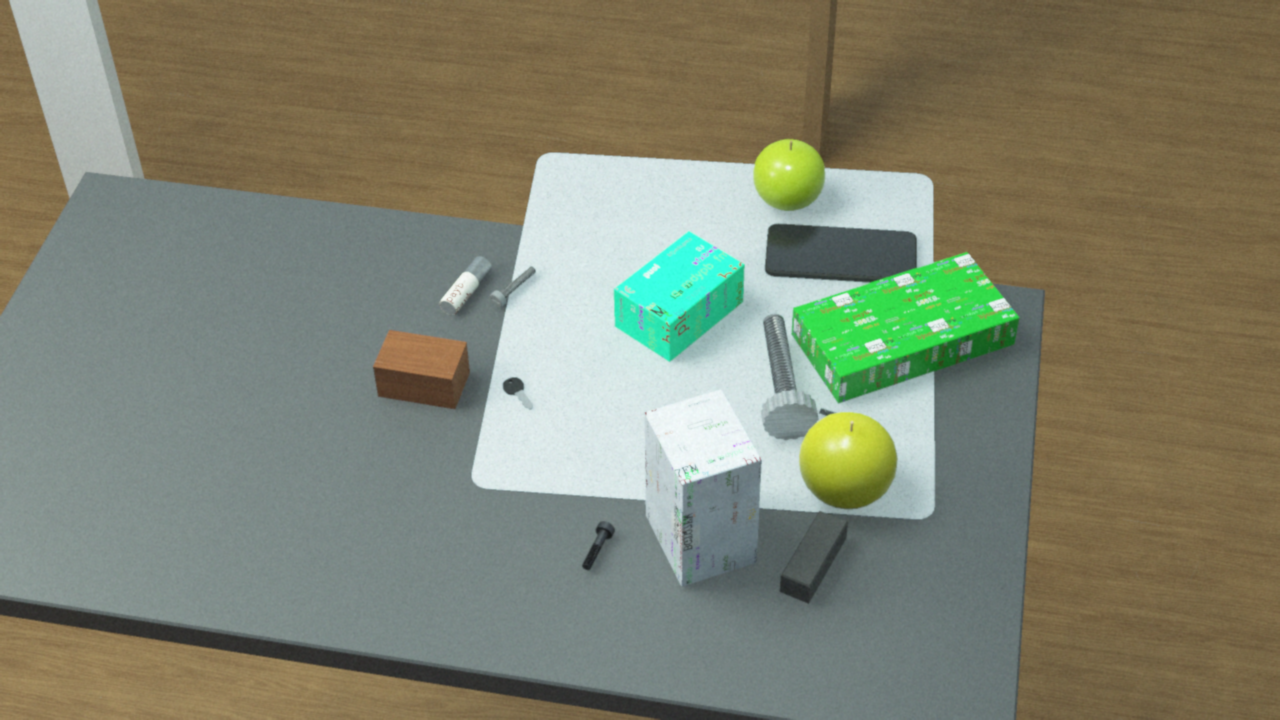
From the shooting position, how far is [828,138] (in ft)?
11.06

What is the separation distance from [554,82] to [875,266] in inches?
70.65

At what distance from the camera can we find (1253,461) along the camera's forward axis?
2852mm

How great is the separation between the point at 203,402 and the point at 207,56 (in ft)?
6.57

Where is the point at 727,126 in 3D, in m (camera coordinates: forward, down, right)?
(3.397, -0.414, 0.155)

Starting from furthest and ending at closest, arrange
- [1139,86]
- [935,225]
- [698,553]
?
1. [1139,86]
2. [935,225]
3. [698,553]

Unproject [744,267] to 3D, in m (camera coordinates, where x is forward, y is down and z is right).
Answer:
(1.732, -0.084, 0.094)

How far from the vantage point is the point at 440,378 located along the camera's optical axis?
5.427 feet

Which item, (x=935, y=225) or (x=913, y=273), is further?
(x=935, y=225)

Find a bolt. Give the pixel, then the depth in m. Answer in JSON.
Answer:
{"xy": [786, 400], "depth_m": 1.617}

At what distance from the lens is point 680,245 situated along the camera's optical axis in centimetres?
174.6

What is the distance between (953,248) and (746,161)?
15.85 inches

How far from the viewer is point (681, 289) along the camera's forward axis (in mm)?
1707

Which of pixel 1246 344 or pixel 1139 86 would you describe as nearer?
pixel 1246 344

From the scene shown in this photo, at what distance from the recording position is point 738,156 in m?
3.34

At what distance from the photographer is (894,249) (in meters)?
1.80

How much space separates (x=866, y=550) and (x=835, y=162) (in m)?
1.83

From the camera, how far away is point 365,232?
1838 mm

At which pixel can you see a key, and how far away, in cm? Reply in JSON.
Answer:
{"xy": [517, 391], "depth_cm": 168.7}
